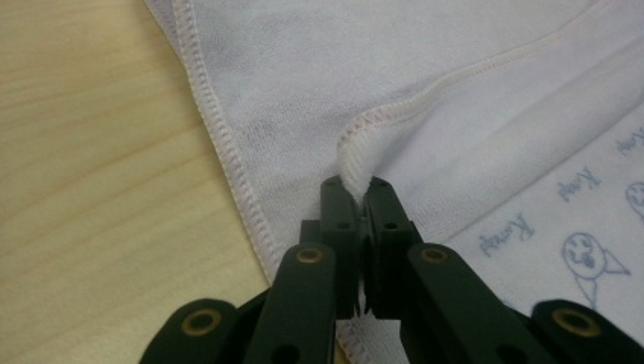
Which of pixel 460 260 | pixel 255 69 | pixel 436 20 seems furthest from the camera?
pixel 436 20

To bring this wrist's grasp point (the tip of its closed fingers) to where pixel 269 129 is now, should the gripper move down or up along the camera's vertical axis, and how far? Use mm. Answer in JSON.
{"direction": "up", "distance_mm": 25}

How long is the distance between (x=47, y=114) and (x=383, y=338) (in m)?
0.128

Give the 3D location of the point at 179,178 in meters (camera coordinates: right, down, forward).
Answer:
(-0.048, -0.001, 0.111)

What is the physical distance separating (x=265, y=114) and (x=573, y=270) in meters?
0.137

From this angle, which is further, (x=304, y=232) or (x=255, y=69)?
(x=255, y=69)

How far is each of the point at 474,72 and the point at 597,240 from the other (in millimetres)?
99

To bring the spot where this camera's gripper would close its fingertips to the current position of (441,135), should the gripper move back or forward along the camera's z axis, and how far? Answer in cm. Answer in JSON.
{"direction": "forward", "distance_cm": 3.2}

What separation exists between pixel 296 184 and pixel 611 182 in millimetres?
170

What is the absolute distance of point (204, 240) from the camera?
104mm

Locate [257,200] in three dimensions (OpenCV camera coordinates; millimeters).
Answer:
(-19, 5, 94)

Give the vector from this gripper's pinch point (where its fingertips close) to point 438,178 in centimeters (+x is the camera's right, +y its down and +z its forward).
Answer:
(3.6, -0.9, 1.6)

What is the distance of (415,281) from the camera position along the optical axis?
2.64 inches

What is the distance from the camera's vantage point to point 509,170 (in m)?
0.144

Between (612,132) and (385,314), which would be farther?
(612,132)

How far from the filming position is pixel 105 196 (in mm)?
103

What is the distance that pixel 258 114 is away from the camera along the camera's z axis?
11.1cm

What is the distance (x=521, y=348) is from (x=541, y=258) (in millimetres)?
101

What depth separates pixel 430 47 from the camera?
173mm

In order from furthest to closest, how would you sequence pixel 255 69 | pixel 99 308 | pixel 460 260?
pixel 255 69 → pixel 99 308 → pixel 460 260

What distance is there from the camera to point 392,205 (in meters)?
0.088

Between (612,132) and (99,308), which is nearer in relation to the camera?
(99,308)

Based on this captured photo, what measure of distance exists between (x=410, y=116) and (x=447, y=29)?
0.079 m

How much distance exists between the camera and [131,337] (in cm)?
8.9

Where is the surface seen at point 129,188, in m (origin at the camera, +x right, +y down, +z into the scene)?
(-0.062, 0.002, 0.106)

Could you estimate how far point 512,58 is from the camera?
0.187 m

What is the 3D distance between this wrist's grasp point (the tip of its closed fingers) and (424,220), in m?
0.027
